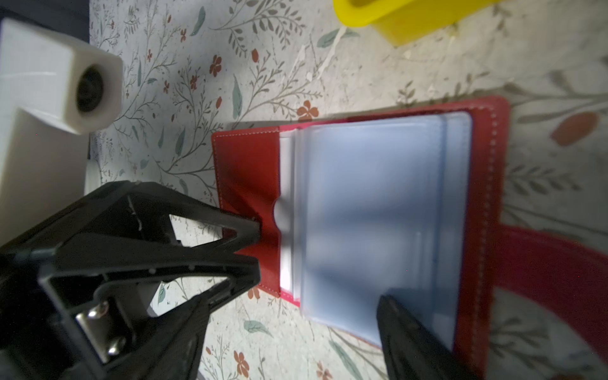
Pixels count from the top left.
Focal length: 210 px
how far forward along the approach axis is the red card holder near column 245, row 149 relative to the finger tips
8.4 cm
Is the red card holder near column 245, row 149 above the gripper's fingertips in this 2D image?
yes
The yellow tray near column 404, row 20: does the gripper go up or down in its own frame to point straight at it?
up
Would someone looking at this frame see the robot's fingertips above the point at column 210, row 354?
yes
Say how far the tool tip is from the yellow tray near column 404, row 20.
11.2 cm
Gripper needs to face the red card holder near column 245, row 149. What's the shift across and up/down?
3.2 cm to the left / 4.1 cm up
